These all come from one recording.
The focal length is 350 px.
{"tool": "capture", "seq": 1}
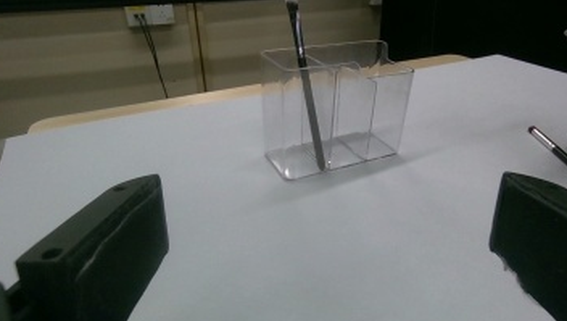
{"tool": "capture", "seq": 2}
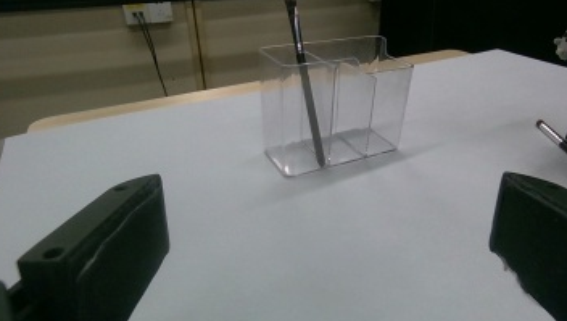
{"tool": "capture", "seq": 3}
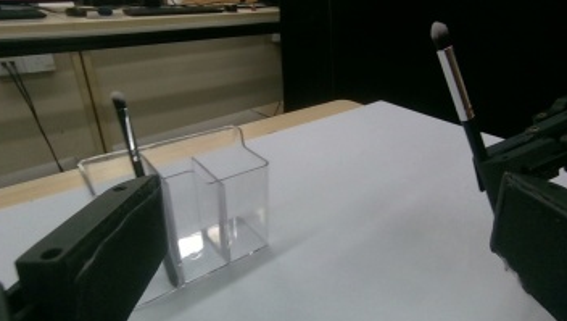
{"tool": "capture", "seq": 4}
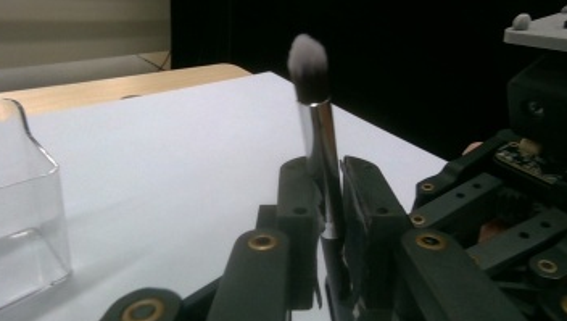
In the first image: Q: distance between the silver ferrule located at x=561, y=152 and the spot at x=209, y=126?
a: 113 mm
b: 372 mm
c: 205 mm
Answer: b: 372 mm
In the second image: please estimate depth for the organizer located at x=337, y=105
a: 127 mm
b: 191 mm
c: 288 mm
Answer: c: 288 mm
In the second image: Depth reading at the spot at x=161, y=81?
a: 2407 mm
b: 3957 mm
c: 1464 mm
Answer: c: 1464 mm
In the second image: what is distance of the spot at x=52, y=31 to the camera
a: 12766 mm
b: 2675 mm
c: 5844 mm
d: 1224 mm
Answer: d: 1224 mm
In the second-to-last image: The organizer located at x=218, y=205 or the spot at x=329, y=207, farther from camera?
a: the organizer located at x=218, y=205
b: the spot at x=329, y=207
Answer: b: the spot at x=329, y=207
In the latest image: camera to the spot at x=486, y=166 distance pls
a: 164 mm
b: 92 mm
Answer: a: 164 mm
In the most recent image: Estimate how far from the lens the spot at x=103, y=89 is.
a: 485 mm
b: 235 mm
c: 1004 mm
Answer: a: 485 mm
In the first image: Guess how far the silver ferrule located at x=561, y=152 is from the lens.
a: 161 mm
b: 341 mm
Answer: b: 341 mm
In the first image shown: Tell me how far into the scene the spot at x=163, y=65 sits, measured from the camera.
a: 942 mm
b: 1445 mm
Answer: b: 1445 mm
